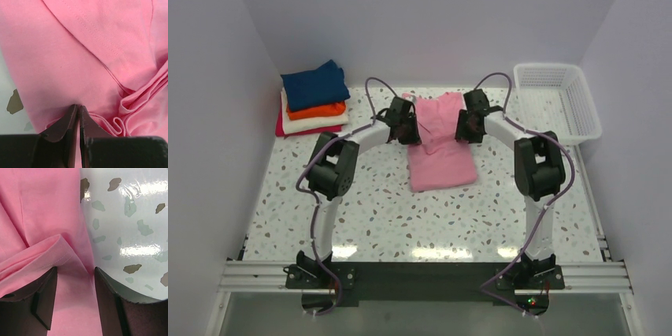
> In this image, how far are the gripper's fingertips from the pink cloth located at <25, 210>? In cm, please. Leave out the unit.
8.2
